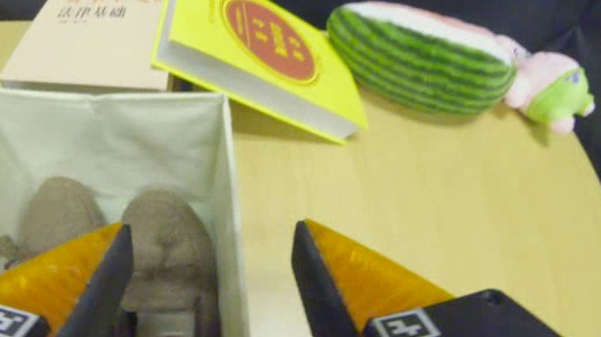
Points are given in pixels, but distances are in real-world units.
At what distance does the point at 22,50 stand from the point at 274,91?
26.9 centimetres

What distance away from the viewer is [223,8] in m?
0.367

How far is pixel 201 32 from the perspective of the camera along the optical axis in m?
0.318

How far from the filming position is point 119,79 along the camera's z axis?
30.1 centimetres

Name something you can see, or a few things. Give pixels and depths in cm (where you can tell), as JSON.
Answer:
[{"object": "white fabric storage box", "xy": [228, 203]}, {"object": "small pink-green plush", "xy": [551, 90]}, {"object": "yellow book", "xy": [262, 47], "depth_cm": 37.8}, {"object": "beige book", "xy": [95, 28], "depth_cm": 33.1}, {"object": "watermelon-slice plush", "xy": [424, 58], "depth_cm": 43.7}, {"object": "table", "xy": [447, 203], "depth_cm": 45.6}]

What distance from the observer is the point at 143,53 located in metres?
0.325

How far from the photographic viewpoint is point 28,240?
0.252m

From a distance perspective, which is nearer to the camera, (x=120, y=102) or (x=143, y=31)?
(x=120, y=102)

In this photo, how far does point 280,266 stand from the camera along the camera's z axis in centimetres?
35.9

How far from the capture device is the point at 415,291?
0.106 m

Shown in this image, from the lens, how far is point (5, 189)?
24.5 centimetres

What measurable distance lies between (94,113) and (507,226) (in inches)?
19.71

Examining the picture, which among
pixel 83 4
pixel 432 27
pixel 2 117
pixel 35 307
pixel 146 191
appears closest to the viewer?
pixel 35 307

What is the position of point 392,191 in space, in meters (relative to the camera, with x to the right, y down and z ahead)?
(0.110, 0.034, 0.447)

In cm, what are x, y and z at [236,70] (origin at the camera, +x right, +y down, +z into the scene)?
(-5.8, -10.2, 33.3)

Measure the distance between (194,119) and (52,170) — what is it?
0.155m

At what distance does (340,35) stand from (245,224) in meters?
0.313

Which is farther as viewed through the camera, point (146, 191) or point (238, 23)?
point (238, 23)
